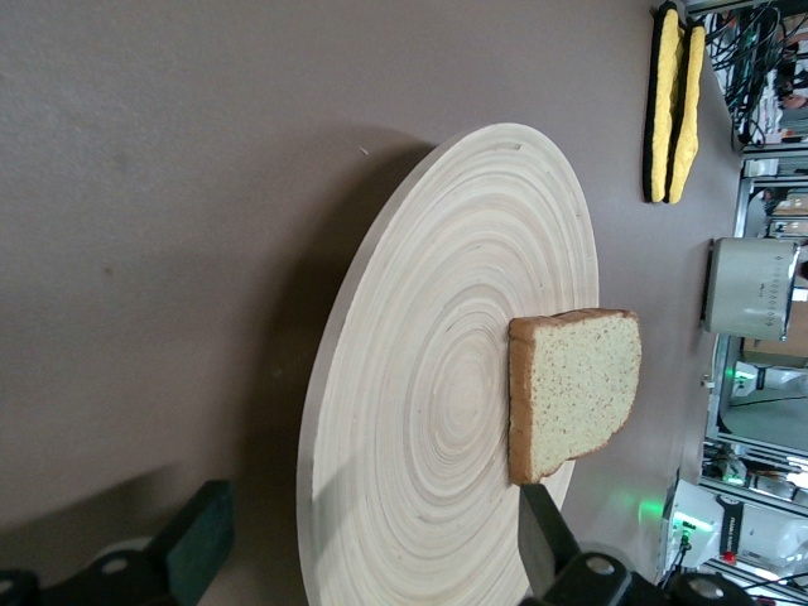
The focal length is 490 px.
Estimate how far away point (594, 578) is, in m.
0.100
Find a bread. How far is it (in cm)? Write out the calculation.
Location: (573, 359)
Endpoints: (575, 311), (575, 457)
Size in the image = 457 - 311 = 146 px
Actual size ≈ 10.8 cm
Distance = focal length * actual size / size in the image = 490 * 10.8 / 146 = 36.2 cm
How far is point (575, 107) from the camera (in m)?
0.408
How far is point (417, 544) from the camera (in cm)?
25.6
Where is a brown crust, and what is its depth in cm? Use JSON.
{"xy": [523, 328], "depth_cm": 31.7}
